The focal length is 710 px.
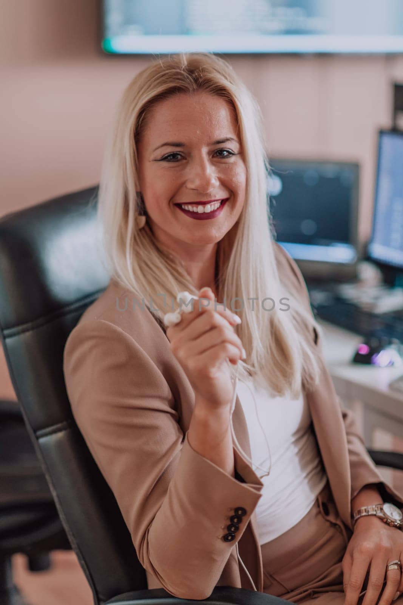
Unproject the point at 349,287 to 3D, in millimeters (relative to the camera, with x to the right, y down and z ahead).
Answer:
(448, -44, 2131)

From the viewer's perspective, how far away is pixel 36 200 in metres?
2.18

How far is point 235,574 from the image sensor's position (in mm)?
1068

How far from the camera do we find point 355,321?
72.6 inches

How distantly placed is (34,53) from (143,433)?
1442 millimetres

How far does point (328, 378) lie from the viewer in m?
1.39

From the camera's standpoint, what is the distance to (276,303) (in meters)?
1.37

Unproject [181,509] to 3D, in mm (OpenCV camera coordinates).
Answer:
(-27, 275, 939)

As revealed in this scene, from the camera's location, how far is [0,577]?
5.49 ft

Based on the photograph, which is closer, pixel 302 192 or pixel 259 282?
pixel 259 282

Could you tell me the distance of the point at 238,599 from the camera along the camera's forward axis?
0.99 m

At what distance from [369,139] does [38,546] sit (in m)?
1.89

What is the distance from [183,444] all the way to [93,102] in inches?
57.1

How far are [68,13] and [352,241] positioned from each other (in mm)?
1069

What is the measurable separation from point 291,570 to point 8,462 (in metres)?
0.76

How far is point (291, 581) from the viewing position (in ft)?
3.95

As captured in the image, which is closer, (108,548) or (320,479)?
(108,548)

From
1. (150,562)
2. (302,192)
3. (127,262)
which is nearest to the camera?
(150,562)

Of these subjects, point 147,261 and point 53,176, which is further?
point 53,176

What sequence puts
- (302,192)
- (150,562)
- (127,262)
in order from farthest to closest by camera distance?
(302,192) > (127,262) > (150,562)

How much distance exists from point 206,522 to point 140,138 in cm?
64

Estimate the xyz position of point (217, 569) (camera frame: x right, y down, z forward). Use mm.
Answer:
(22, 369, 976)

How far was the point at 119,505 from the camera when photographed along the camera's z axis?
1.06 m
